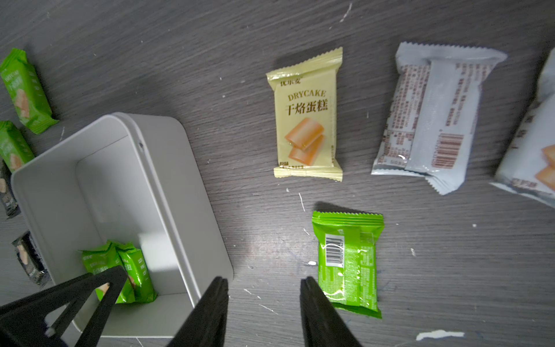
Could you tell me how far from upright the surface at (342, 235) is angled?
48 degrees

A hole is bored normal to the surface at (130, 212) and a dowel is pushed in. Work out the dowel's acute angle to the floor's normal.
5 degrees

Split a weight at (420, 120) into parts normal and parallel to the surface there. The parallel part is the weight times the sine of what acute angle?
5 degrees

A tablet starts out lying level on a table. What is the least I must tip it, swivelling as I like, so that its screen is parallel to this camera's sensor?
19 degrees

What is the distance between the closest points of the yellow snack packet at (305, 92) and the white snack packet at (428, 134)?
21 mm

